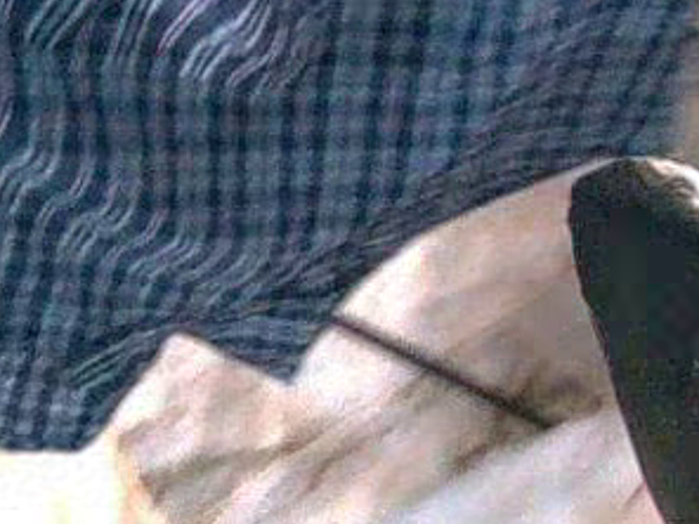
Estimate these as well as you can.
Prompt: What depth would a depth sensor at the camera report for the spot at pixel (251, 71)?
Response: 0.338 m.

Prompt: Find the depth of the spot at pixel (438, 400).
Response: 1.008 m.

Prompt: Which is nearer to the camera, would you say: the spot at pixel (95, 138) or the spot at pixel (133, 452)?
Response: The spot at pixel (95, 138).

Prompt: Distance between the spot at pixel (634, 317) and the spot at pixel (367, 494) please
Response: 0.862 m.

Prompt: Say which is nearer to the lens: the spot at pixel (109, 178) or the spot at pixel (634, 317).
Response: The spot at pixel (634, 317).

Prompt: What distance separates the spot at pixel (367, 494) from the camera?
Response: 0.932 m.

